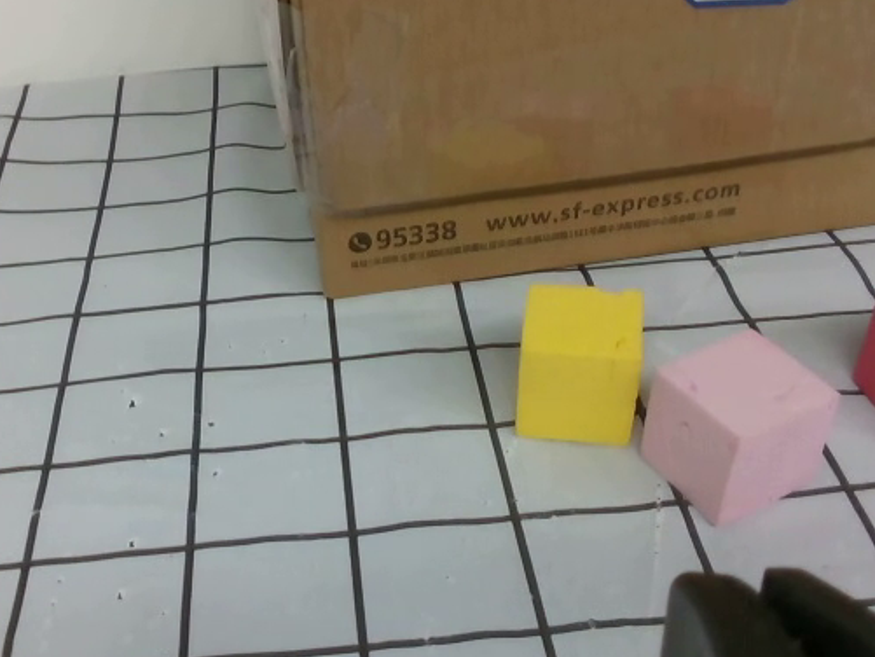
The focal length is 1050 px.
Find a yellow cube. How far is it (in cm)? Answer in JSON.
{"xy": [584, 332], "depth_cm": 32.3}
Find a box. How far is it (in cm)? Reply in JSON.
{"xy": [498, 110], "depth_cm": 35.5}
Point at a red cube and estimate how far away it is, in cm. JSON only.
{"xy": [874, 376], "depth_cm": 34.0}
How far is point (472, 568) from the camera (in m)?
0.303
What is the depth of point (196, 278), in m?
0.423
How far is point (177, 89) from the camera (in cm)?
55.4
